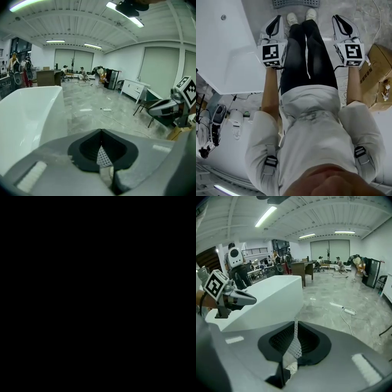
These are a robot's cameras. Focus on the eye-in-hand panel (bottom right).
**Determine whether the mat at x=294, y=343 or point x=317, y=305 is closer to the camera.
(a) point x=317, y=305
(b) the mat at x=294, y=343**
b

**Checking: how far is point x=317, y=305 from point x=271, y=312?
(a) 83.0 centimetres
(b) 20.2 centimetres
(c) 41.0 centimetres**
a

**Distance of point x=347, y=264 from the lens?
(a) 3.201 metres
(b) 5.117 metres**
a

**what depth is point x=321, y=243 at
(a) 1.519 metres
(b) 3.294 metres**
b

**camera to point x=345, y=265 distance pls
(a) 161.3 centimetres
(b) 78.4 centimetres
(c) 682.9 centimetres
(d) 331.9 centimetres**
d

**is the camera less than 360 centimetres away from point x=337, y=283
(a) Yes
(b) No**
a

